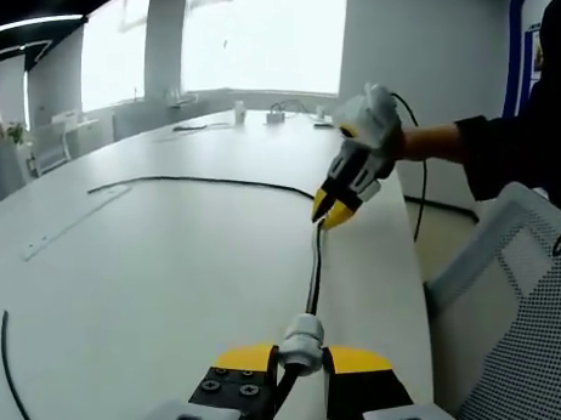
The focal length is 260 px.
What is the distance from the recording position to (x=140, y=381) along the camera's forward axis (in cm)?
15.8

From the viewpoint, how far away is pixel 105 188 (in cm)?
53.0

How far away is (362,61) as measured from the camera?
190.1 cm

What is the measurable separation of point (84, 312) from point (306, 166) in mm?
586

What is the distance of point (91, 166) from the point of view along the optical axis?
0.713 meters

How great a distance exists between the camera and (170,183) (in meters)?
0.547

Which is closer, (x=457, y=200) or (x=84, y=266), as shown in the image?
(x=84, y=266)

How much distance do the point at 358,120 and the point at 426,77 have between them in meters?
2.149

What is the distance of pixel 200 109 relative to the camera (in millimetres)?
2576

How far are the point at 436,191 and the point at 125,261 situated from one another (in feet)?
8.321

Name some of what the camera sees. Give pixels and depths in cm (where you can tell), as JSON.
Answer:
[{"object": "cable", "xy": [315, 264]}, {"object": "gland", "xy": [302, 340], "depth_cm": 10.3}]

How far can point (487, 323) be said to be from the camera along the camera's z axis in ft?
0.541

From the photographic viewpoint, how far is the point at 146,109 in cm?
258.4

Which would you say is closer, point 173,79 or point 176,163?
point 176,163

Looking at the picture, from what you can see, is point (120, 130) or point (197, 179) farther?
point (120, 130)

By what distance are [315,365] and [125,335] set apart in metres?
0.205

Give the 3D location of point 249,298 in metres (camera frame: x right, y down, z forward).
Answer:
(-0.034, 0.092, 0.259)

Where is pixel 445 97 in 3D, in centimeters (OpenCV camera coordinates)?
(140.2, -102.2, 175.4)
